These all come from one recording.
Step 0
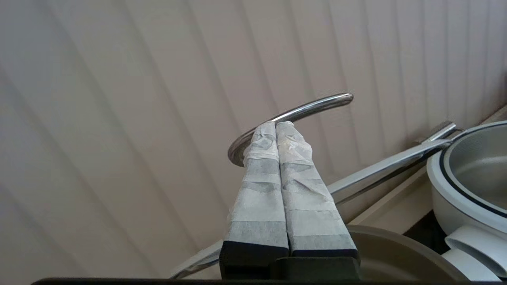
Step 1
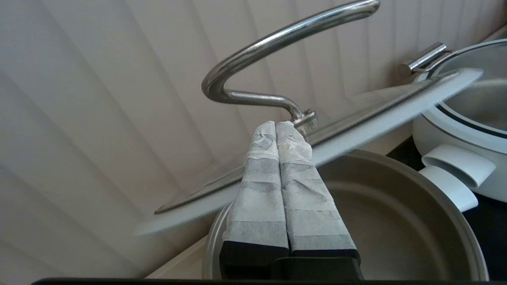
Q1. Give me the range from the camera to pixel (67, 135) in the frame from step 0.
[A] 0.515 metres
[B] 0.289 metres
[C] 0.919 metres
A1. [B]

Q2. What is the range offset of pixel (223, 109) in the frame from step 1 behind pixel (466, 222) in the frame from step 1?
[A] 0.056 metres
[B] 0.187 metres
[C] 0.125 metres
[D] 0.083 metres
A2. [C]

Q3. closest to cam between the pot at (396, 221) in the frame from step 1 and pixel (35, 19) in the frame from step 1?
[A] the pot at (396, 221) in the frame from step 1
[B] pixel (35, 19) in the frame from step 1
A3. [B]

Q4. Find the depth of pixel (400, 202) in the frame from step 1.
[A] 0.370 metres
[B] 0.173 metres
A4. [A]

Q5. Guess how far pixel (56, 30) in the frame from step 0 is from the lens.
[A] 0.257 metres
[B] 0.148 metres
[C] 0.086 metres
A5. [A]

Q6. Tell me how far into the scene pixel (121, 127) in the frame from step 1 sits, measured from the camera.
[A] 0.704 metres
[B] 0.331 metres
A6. [B]

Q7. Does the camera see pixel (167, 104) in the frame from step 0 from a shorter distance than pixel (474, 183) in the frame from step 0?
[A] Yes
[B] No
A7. [A]

